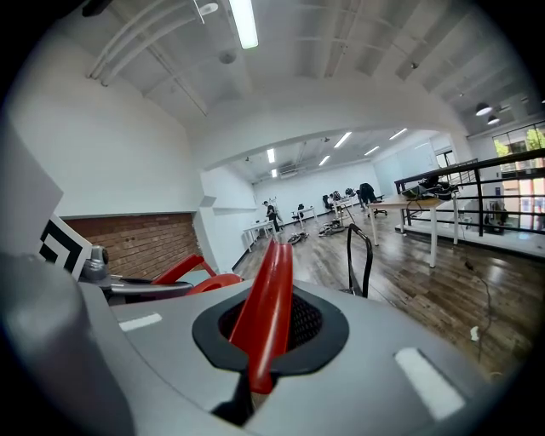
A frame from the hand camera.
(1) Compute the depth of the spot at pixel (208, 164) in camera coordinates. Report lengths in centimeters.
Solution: 188.2cm
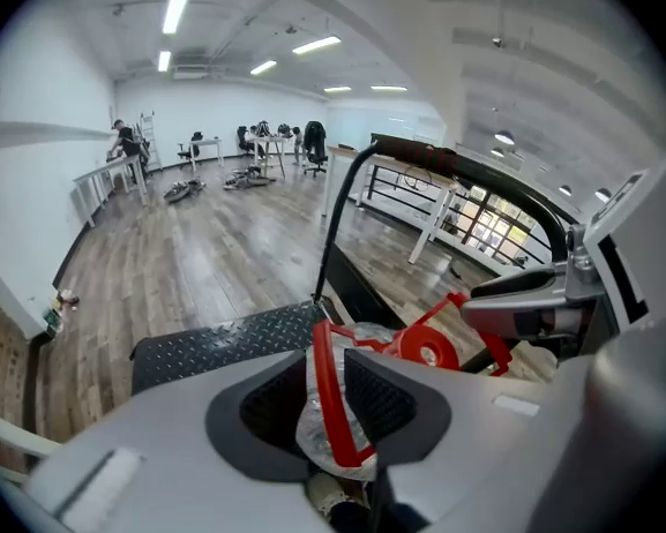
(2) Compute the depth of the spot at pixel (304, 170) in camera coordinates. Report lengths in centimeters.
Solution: 361.5cm
